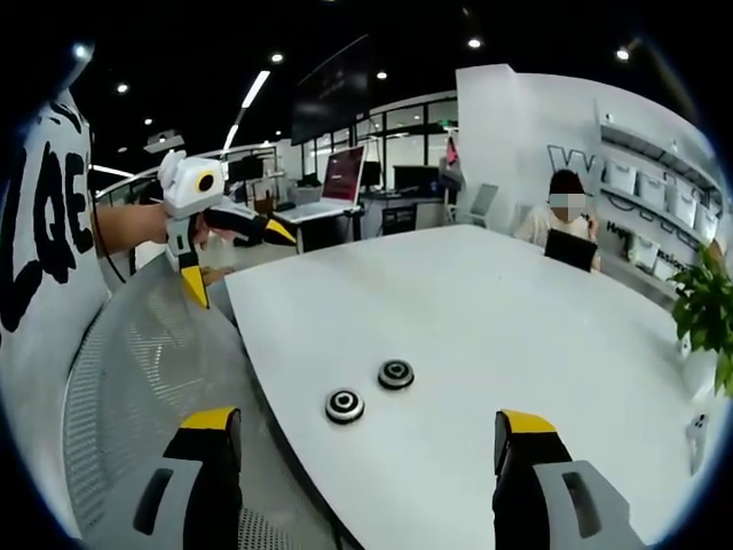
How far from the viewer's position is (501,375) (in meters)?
0.291

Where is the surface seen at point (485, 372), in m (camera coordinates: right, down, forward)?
(0.163, 0.113, 0.298)

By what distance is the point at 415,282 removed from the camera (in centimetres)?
55.3

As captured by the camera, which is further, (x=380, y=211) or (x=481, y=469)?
(x=380, y=211)

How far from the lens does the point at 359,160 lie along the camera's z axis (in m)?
0.777

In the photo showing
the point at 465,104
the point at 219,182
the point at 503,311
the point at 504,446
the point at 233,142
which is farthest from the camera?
the point at 233,142

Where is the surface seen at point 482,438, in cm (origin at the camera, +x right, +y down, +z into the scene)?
(12.5, 16.0, 20.9)

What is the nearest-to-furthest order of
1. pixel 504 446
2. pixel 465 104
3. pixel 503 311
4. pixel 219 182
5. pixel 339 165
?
1. pixel 504 446
2. pixel 219 182
3. pixel 503 311
4. pixel 339 165
5. pixel 465 104

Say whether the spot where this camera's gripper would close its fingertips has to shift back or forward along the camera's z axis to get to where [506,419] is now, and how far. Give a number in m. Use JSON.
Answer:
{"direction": "back", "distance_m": 0.040}

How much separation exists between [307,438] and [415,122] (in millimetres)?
4102

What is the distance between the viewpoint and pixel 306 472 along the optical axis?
0.603 ft

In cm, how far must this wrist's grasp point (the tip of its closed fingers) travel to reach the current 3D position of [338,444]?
13.4

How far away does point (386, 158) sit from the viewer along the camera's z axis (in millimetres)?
3741

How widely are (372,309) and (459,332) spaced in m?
0.163

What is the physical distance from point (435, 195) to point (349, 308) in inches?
93.91

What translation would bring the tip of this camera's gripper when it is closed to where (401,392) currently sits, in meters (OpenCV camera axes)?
(0.036, 0.061, 0.151)

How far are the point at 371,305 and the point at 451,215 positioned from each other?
2.310 m

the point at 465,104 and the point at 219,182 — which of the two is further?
the point at 465,104

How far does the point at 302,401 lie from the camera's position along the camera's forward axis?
0.858ft

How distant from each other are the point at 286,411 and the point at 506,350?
13.12 inches

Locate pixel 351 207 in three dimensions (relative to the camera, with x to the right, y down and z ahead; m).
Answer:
(-0.062, -0.296, 0.812)

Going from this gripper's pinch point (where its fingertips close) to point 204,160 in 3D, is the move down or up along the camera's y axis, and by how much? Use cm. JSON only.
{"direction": "up", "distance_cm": 21.4}

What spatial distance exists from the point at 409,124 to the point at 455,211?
6.497ft

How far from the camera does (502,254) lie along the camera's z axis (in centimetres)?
77.4

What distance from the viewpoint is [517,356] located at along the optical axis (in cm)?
32.1

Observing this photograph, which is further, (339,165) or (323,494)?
(339,165)

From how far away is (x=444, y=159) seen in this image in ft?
7.269
